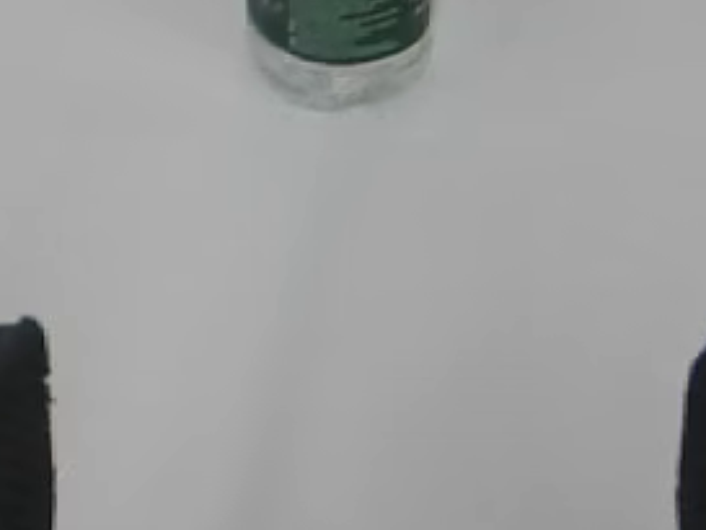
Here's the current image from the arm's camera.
The camera is separated from pixel (513,60) by 42 cm.
The range from the camera to pixel (456,159) is 40 cm.
The camera sees pixel (164,262) at a depth of 38 cm.
In camera coordinates, pixel (668,254) has a depth of 38 cm.
Relative to the camera, pixel (327,58) sits at a depth of 38 cm.
Measured in 3D, the distance from pixel (513,60) to pixel (376,65) is 6 cm.
